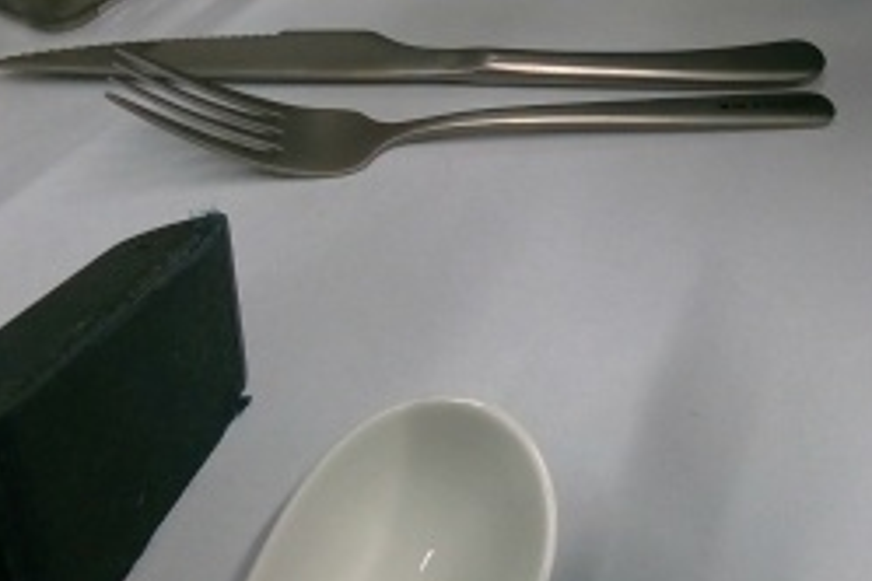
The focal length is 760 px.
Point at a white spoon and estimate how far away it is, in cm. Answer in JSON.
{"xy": [411, 516], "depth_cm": 13.8}
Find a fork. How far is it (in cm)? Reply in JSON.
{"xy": [372, 127], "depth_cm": 20.0}
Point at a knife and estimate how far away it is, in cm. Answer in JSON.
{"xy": [372, 54], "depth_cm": 21.7}
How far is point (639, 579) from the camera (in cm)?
13.5
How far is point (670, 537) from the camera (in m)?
0.141
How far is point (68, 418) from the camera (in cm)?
6.2
